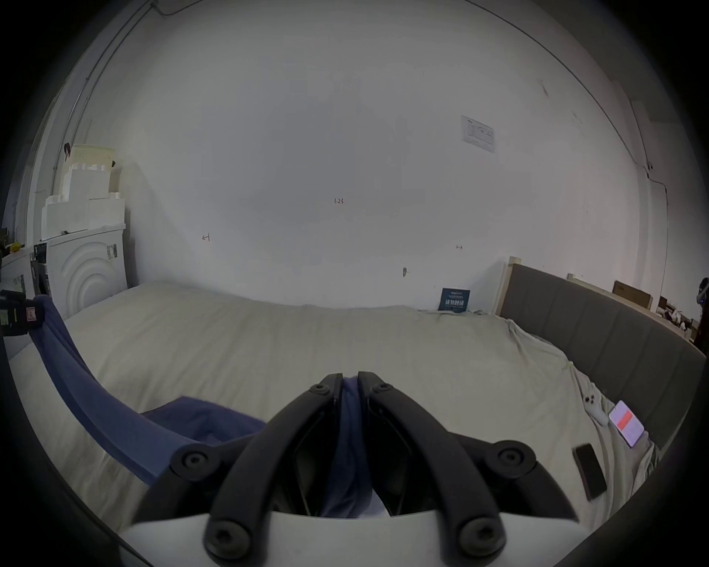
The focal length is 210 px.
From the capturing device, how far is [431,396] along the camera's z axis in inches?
16.45

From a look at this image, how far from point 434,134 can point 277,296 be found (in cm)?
107.7

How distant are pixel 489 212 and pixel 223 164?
1.336 m

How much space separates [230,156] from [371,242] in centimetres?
78.4

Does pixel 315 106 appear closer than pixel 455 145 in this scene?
Yes

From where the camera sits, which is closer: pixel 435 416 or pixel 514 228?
pixel 435 416

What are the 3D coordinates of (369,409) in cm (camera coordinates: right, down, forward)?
(0.6, 5.1, 7.6)

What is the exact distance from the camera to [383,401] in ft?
0.243

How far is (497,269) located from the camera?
3.283ft

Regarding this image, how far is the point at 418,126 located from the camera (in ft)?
2.553

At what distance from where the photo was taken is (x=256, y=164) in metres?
0.776

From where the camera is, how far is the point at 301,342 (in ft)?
1.959

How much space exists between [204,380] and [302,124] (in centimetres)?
100.7

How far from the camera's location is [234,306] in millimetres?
766

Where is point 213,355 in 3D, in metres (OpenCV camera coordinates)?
(-0.367, 0.186, 0.446)

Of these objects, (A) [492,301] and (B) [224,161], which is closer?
(B) [224,161]

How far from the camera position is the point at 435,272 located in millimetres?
977

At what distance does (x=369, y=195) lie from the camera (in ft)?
2.821

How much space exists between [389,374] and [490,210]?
0.967m

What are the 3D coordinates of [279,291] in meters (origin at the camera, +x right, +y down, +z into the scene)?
(-0.349, 0.032, 0.938)

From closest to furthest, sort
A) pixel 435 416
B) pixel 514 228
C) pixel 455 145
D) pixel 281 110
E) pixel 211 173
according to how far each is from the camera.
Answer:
pixel 435 416 → pixel 281 110 → pixel 211 173 → pixel 455 145 → pixel 514 228

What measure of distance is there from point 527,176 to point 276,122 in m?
1.388

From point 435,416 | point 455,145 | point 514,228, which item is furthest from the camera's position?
point 514,228
